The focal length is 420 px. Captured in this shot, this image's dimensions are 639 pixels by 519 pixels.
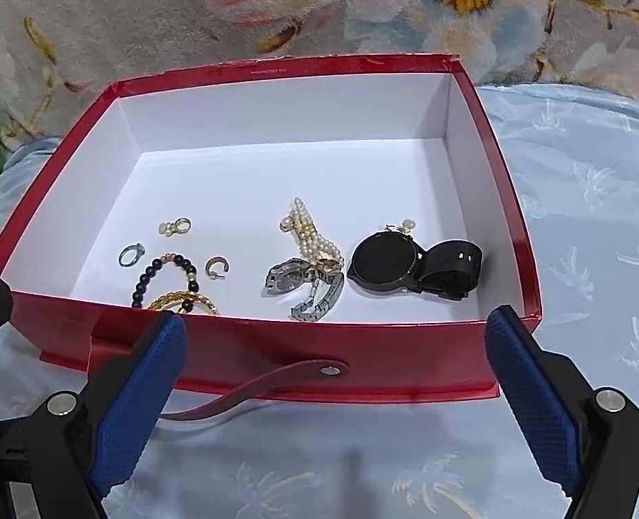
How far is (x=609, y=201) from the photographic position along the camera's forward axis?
318 mm

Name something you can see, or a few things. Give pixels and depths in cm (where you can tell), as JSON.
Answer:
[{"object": "black smartwatch", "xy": [384, 263], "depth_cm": 28.2}, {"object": "red box", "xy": [267, 359], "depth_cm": 20.9}, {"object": "silver watch", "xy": [302, 275], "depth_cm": 29.9}, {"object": "silver ring", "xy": [131, 253]}, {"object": "gold bracelet", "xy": [184, 304]}, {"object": "small gold hoop", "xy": [216, 267]}]

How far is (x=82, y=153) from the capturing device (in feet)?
1.049

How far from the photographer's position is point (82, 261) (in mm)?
326

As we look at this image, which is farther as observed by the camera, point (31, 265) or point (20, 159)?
point (20, 159)

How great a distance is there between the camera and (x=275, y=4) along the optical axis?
353mm

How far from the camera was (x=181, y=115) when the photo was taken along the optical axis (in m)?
0.376

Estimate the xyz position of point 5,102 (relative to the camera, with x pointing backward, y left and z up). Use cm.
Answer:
(-44.1, 44.3, 20.0)

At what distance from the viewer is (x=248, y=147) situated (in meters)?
0.397

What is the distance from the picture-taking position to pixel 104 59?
398 millimetres

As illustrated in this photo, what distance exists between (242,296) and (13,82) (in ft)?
1.452

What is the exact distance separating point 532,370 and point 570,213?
303 millimetres

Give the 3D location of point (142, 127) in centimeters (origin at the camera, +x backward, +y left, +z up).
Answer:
(-38.9, 18.2, 12.9)

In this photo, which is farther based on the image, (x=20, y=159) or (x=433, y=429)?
(x=20, y=159)

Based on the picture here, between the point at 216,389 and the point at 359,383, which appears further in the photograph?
the point at 216,389

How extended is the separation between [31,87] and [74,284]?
12.16 inches

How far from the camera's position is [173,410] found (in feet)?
0.800

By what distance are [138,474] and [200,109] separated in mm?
311
